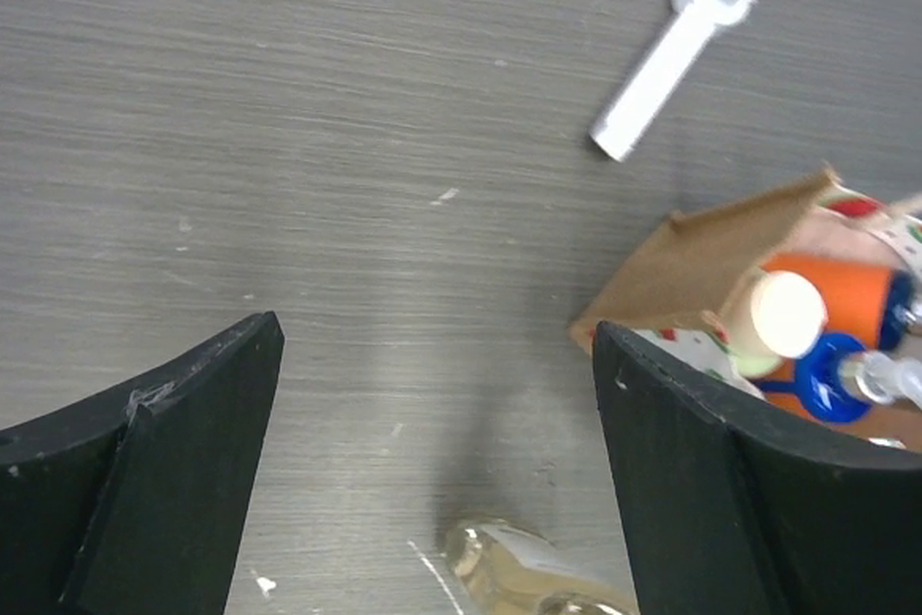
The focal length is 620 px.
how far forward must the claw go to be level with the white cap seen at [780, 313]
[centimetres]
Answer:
Roughly 11.0 cm.
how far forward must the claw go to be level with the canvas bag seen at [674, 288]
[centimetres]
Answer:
Roughly 15.6 cm.
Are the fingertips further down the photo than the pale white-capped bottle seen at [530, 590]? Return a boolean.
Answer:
False.
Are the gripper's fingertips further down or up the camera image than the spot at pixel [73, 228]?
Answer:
The gripper's fingertips are further down in the camera image.
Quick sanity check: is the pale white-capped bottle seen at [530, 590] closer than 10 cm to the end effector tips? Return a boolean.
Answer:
false
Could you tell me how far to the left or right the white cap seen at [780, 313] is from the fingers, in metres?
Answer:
Probably 0.185 m to the right.
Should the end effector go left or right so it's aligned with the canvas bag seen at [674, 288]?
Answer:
It's right for the canvas bag seen at [674, 288].
